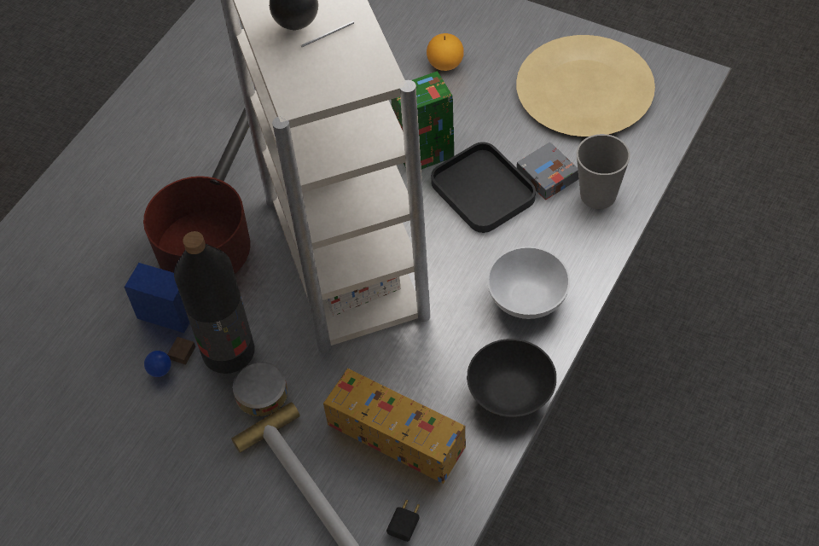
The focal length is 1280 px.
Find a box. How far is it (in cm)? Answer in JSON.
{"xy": [395, 425], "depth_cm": 194.3}
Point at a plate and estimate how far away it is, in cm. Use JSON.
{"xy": [585, 85], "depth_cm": 241.0}
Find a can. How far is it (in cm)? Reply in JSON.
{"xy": [260, 389], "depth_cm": 203.3}
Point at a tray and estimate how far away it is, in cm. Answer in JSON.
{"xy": [483, 187], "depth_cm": 228.5}
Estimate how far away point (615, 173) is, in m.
2.15
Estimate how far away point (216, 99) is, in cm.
244.1
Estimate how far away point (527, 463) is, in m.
2.89
